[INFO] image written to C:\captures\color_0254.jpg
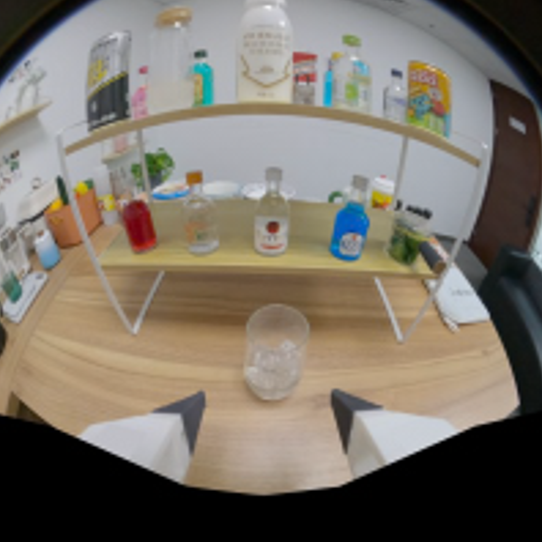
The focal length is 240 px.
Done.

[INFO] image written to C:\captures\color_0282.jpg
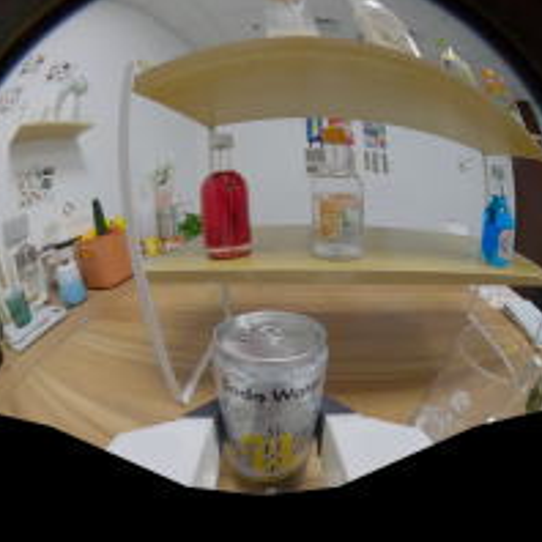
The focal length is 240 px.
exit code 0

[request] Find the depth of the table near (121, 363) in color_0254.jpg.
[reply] The depth is 12.4 inches.
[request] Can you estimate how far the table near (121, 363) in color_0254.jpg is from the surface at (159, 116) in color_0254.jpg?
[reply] Approximately 14.1 inches.
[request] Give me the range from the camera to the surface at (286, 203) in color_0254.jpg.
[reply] Looks like 9.8 inches.
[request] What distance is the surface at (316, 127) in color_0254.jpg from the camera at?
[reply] It's 65.8 inches away.
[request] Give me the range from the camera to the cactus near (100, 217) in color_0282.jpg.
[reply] That's 19.4 inches.
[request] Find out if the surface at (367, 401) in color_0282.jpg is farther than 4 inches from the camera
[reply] Yep
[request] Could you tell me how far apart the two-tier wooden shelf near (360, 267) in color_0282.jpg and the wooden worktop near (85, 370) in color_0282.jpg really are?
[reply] About 14.8 inches apart.
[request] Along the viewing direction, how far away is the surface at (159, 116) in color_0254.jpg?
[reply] About 6.2 inches from the camera.
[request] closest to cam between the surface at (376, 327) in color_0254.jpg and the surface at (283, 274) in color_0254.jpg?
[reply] The closer one is the surface at (376, 327) in color_0254.jpg.
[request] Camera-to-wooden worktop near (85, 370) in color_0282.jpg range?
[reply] Roughly 9.8 inches from the viewpoint.
